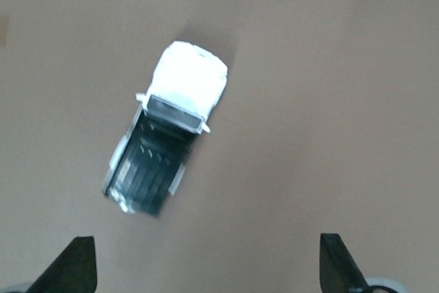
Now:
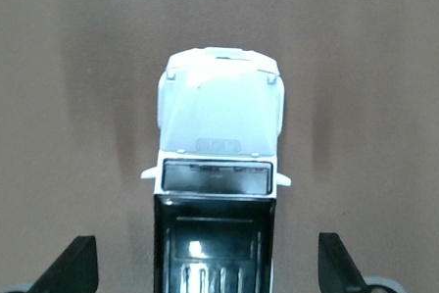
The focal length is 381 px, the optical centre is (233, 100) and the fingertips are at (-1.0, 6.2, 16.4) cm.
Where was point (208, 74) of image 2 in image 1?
[190, 60]
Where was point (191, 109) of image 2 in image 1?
[173, 75]
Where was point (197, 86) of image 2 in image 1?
[181, 65]
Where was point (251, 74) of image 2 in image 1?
[211, 70]
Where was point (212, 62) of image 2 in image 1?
[195, 54]
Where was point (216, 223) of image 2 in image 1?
[167, 133]
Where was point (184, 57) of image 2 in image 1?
[181, 46]
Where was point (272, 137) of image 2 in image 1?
[209, 106]
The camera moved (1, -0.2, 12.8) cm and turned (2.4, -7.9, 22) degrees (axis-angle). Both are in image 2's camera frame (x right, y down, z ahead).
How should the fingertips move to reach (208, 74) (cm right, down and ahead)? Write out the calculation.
In image 1: (190, 60)
Lens distortion: small, but the shift is too small to rely on once the turn is undone
Depth by eye ≈ 14.5 cm
Right of the camera = (x - centre x) × depth / focal length = (208 - 233) × 14.5 / 381 = -1.0 cm
Down from the camera = (y - centre y) × depth / focal length = (74 - 100) × 14.5 / 381 = -1.0 cm
From the fingertips = (right, down, depth) - fingertips = (-1.0, -1.0, 14.5) - (-1.0, 6.2, 16.4) = (0.0, -7.2, -1.9) cm
Would the fingertips close on that exact spot? no
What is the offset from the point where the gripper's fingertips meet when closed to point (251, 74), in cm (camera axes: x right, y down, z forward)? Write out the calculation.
In image 1: (211, 70)
Lens distortion: small, but the shift is too small to rely on once the turn is undone
Depth by eye ≈ 14.6 cm
Right of the camera = (x - centre x) × depth / focal length = (251 - 233) × 14.6 / 381 = 0.7 cm
Down from the camera = (y - centre y) × depth / focal length = (74 - 100) × 14.6 / 381 = -1.0 cm
From the fingertips = (right, down, depth) - fingertips = (0.7, -1.0, 14.6) - (-1.0, 6.2, 16.4) = (1.7, -7.2, -1.8) cm
Would the fingertips close on that exact spot? no
